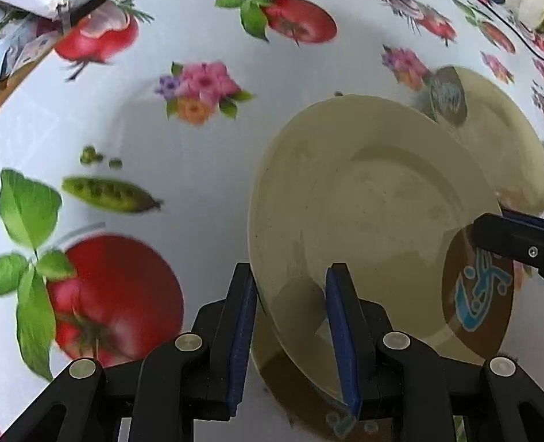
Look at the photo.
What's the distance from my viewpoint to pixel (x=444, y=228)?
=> From the viewpoint of this photo, pixel (x=444, y=228) is 16.3 cm away.
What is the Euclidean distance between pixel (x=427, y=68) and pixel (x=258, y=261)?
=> The vector from pixel (x=427, y=68) to pixel (x=258, y=261) has a length of 26.4 cm.
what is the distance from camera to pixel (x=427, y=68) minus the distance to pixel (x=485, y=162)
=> Pixel (x=427, y=68) is more remote from the camera than pixel (x=485, y=162) by 3.9 cm.
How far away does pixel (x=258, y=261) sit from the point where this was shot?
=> From the lens, pixel (x=258, y=261) is about 11.7 cm away.
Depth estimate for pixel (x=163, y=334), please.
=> The camera sees pixel (x=163, y=334) at a depth of 14.9 cm.
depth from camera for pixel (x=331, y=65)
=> From the viewpoint of this photo, pixel (x=331, y=65) is 24.2 cm away.
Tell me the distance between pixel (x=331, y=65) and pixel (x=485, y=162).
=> The 3D distance between pixel (x=331, y=65) and pixel (x=485, y=162) comes to 14.3 cm.
